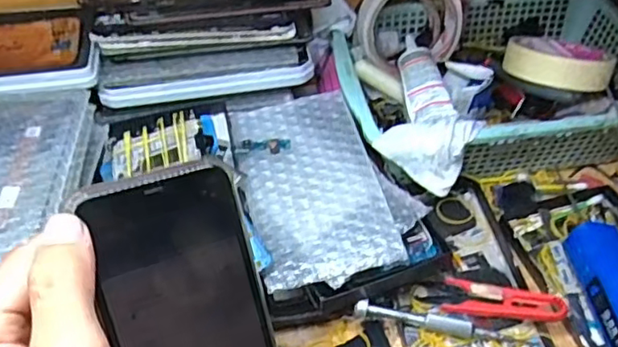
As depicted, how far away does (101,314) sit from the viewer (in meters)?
0.254

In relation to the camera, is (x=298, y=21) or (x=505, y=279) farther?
(x=298, y=21)

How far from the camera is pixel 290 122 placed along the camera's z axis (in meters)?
0.470

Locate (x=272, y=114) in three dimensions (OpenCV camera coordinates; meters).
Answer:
(-0.028, -0.046, 0.480)

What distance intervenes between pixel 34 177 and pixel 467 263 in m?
0.300

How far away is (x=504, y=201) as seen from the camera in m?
0.489

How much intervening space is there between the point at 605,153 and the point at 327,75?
0.804 ft

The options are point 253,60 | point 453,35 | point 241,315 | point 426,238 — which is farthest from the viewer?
point 453,35

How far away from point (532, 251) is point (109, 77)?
1.151ft

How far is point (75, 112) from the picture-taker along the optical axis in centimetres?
41.4

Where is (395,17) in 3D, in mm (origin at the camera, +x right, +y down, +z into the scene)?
(80, -143, 568)

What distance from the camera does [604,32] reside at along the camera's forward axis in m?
0.554

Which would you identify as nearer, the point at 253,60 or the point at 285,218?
the point at 285,218

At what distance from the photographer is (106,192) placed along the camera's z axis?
0.256 metres

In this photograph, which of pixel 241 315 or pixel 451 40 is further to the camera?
pixel 451 40

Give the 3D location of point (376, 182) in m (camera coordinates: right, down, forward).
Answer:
(0.048, 0.007, 0.423)

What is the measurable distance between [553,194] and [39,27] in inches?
17.09

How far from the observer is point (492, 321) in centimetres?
41.0

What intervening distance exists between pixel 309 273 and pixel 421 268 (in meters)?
0.084

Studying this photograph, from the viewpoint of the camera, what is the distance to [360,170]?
428mm

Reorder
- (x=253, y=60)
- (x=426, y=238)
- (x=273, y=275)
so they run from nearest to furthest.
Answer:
(x=273, y=275)
(x=426, y=238)
(x=253, y=60)

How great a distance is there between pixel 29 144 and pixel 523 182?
37.1cm

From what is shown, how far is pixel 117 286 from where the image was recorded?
0.842 feet
